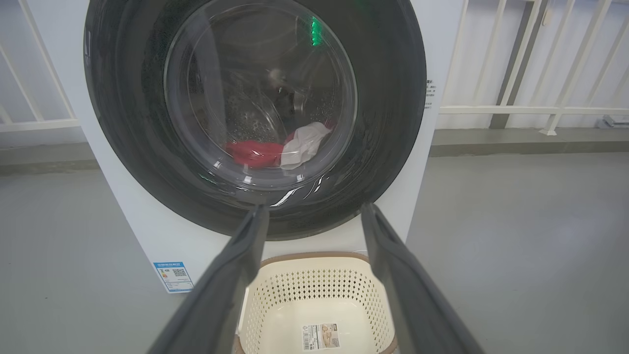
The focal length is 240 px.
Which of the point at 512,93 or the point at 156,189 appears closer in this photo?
the point at 156,189

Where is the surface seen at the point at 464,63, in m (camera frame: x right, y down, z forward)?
(0.778, -0.650, 1.210)

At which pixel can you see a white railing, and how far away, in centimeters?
[515,107], 125.0 centimeters

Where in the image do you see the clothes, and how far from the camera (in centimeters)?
[275,150], 51.0 centimeters

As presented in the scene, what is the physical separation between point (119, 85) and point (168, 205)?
196mm

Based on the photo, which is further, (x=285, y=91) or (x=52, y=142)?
(x=52, y=142)

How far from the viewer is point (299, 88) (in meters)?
0.46

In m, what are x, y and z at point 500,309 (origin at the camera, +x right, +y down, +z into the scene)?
(0.460, 0.299, 0.571)

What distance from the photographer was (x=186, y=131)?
0.41 meters

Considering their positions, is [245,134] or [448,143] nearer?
[245,134]

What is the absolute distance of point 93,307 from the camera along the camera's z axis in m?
0.59

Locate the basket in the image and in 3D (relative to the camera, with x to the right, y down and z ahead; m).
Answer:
(314, 290), at (0.000, 0.250, 0.585)

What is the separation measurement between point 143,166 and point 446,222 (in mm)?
896

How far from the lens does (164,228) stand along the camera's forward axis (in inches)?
19.06

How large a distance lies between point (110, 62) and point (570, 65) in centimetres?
179.6

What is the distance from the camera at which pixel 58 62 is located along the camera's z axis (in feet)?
1.02

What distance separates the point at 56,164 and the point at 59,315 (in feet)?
2.90

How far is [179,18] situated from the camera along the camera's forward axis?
0.995 feet

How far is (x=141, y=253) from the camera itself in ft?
2.41

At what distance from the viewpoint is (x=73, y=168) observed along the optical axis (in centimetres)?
110.4
